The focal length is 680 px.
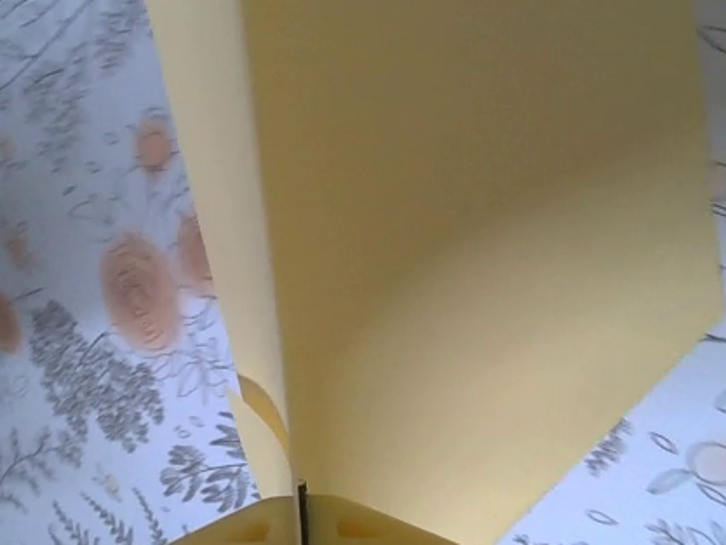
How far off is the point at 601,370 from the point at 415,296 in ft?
0.132

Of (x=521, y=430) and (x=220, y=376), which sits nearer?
(x=521, y=430)

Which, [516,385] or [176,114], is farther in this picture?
[176,114]

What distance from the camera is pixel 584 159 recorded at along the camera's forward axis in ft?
0.431

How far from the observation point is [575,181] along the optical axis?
0.133 meters

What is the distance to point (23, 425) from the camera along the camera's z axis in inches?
11.87

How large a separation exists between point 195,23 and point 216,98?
0.068 feet

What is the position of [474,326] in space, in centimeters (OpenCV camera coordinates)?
(2.3, 1.1, 14.3)

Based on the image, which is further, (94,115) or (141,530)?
(141,530)

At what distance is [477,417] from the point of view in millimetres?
148

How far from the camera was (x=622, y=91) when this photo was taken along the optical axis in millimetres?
127

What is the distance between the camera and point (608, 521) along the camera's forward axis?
6.04 inches

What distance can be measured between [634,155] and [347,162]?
0.054 m

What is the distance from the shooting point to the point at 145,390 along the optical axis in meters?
0.240

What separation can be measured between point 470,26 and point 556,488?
10.2cm

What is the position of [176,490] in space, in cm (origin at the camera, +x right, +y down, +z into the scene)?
(-6.8, 8.0, 24.4)

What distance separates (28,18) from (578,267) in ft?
0.665

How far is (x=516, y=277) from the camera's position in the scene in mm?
140

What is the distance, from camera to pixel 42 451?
0.297 m

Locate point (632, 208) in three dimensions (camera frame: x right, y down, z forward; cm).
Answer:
(5.0, -1.2, 13.1)

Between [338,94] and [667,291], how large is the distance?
0.074 meters

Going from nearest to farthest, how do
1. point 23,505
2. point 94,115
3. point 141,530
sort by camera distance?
point 94,115 → point 141,530 → point 23,505

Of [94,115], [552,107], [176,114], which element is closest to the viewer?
[552,107]
